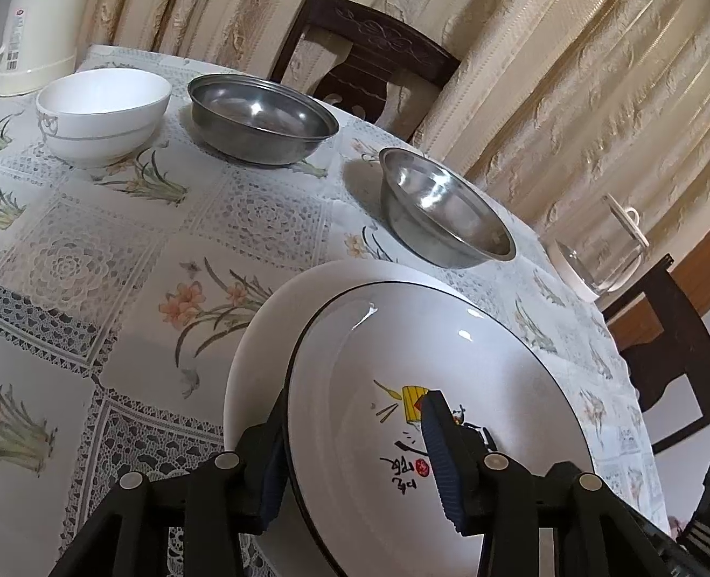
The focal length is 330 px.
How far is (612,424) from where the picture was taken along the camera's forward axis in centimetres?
30.9

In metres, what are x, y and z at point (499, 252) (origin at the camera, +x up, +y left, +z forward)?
(0.038, -0.143, 0.308)

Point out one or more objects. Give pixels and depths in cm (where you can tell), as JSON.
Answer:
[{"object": "decorated plate", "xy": [493, 363], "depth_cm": 19.3}, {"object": "small steel bowl", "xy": [444, 210], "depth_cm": 35.5}, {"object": "counter", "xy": [67, 269]}, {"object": "plain white plate", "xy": [261, 334], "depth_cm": 12.5}, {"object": "glass kettle", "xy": [600, 248]}, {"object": "white ceramic bowl", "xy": [102, 113]}]

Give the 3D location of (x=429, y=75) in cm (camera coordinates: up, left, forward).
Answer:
(47.3, -16.0, 61.3)

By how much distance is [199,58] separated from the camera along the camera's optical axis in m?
0.53

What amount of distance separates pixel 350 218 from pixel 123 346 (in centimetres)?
21.0

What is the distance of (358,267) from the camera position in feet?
0.61

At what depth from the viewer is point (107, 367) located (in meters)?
0.12

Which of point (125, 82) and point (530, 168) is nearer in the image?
point (125, 82)

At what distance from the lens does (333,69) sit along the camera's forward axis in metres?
0.62

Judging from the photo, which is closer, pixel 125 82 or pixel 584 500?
pixel 584 500

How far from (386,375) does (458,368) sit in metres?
0.05

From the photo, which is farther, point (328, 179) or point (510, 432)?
point (328, 179)

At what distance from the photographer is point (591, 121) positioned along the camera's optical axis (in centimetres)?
63.4

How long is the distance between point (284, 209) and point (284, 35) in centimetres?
59.6

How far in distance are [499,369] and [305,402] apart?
140 mm

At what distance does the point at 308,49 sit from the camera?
2.028 feet

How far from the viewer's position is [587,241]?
549 millimetres
